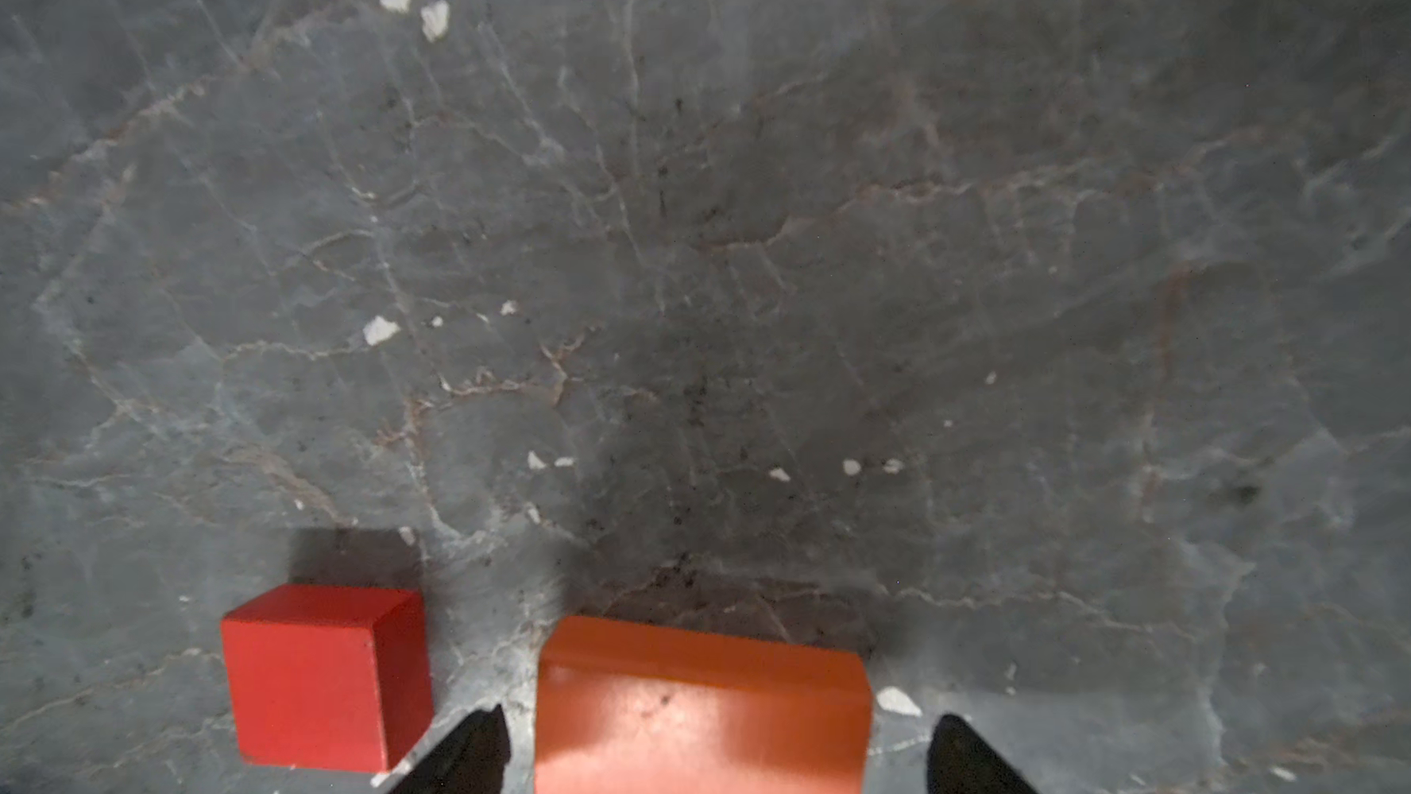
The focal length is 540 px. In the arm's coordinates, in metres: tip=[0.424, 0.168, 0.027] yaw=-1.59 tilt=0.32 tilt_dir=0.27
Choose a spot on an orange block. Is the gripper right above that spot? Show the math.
Orange block: at (709, 731)
Spot straight below the gripper: (709, 735)
Gap right in the image ~ 0.000 m
Gap up in the image ~ 0.001 m
Image right, in the arm's axes = (cos(yaw), sin(yaw)) = (cos(-1.59), sin(-1.59)) = (-0.019, -1.000)
Image up, in the arm's axes = (-sin(yaw), cos(yaw)) = (1.000, -0.019)
Move = gap right * image right + gap up * image up = 0.000 * (-0.019, -1.000) + 0.001 * (1.000, -0.019) = (0.001, 0.000) m
Goal = tip + move = (0.424, 0.168) + (0.001, 0.000) = (0.425, 0.168) m
Distance to move = sqrt(0.001**2 + 0.000**2) = 0.001 m
Lined up (within 0.02 m)? 0.001 < 0.02, so yes
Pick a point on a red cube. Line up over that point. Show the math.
Red cube: at (327, 661)
Spot straight below the gripper: (709, 735)
Gap right in the image ~ -0.070 m
Gap up in the image ~ 0.011 m
Image right, in the arm's axes = (cos(yaw), sin(yaw)) = (cos(-1.59), sin(-1.59)) = (-0.019, -1.000)
Image up, in the arm's axes = (-sin(yaw), cos(yaw)) = (1.000, -0.019)
Move = gap right * image right + gap up * image up = -0.070 * (-0.019, -1.000) + 0.011 * (1.000, -0.019) = (0.012, 0.070) m
Goal = tip + move = (0.424, 0.168) + (0.012, 0.070) = (0.436, 0.238) m
Distance to move = sqrt(0.012**2 + 0.070**2) = 0.071 m
Lined up before the move (within 0.02 m)? 0.071 >= 0.02, so no
